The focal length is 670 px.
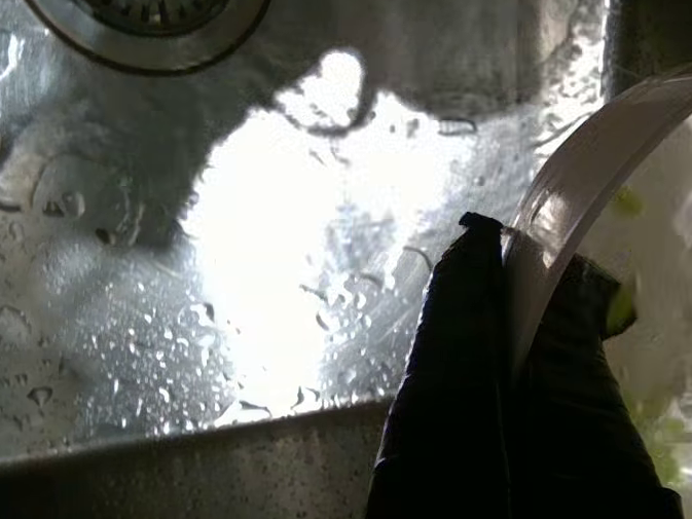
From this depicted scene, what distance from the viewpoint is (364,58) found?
13.70 inches

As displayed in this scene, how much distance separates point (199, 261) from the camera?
376mm

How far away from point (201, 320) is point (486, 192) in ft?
0.583

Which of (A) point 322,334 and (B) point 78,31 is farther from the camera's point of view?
(A) point 322,334

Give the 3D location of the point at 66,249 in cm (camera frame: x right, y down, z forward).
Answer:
(-13.9, -0.4, 36.1)

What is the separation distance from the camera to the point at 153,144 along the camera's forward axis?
0.349 meters

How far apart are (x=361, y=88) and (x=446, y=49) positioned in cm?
4.9

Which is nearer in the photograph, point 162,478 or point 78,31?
point 78,31

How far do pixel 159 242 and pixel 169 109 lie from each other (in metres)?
0.069

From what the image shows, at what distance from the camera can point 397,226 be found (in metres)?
0.383

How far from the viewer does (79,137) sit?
1.119 ft

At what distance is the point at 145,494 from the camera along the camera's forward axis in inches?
15.89

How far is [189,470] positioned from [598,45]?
33.8 cm

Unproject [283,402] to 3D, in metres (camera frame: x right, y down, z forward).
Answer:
(-0.037, 0.088, 0.416)

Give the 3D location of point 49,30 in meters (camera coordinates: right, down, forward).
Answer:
(-0.129, -0.101, 0.323)

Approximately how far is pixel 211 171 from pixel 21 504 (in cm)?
22.1

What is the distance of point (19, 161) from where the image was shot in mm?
340

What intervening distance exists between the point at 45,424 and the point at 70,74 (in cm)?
19.5

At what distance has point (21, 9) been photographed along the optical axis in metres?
0.317

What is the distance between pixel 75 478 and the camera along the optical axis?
0.403m
